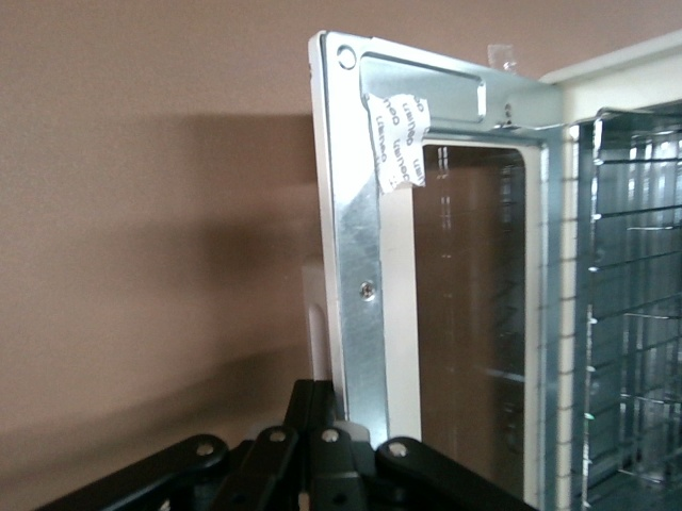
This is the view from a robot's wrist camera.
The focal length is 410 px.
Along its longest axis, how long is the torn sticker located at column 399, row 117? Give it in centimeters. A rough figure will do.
3

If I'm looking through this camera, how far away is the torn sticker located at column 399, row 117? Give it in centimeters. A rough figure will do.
14

